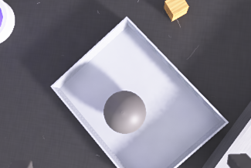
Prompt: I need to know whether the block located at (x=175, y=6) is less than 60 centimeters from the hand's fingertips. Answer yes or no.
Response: Yes

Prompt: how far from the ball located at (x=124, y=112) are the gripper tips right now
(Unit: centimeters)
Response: 20.6 centimeters

